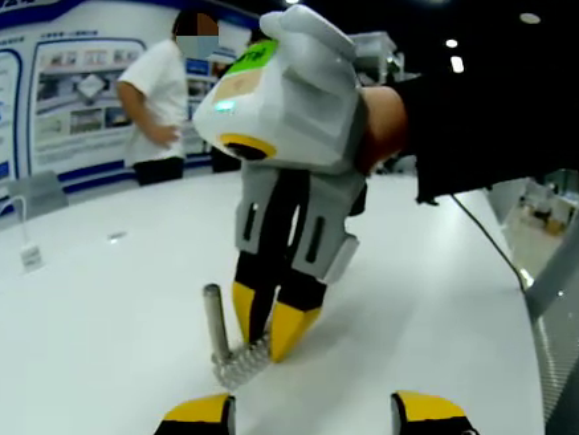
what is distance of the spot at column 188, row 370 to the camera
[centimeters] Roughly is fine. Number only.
16
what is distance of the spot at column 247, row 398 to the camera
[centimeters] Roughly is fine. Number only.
14
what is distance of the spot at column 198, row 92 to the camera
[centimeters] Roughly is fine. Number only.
229
